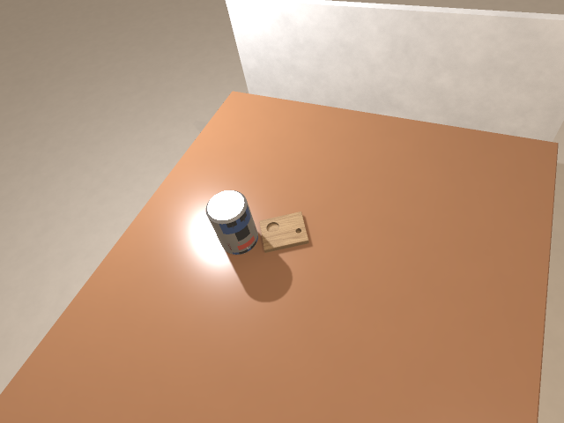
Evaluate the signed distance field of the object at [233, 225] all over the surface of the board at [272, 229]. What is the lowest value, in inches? 0.3 in
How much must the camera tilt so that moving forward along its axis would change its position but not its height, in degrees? 52°
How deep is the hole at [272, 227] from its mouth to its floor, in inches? 0.2 in
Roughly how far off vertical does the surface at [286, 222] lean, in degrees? 90°
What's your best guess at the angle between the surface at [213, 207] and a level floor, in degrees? 0°
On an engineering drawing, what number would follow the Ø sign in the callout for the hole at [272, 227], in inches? 1.0 in
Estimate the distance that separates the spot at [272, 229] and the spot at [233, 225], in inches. 4.6 in
